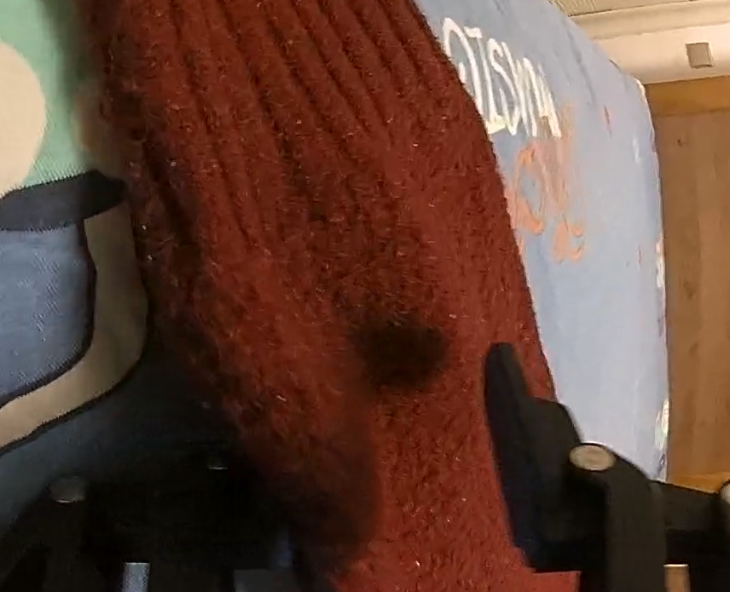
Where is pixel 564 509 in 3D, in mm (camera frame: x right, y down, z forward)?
(29, 33, 70)

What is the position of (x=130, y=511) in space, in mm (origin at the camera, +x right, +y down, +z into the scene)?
(-35, 34, 69)

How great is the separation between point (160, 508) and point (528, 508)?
5.5cm

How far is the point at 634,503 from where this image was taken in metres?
0.065

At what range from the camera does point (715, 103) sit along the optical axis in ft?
4.634

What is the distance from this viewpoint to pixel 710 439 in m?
1.649

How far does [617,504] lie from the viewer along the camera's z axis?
65 mm

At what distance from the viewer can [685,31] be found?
4.815ft

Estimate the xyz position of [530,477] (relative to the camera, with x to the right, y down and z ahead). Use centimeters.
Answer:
(2.5, 3.0, 7.7)

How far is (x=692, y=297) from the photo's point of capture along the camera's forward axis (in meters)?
1.601

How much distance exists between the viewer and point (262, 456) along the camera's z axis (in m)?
0.079

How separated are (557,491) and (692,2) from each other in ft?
6.628

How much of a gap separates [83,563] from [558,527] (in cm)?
6.6

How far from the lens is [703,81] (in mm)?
1413

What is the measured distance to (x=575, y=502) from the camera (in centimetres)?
7.1
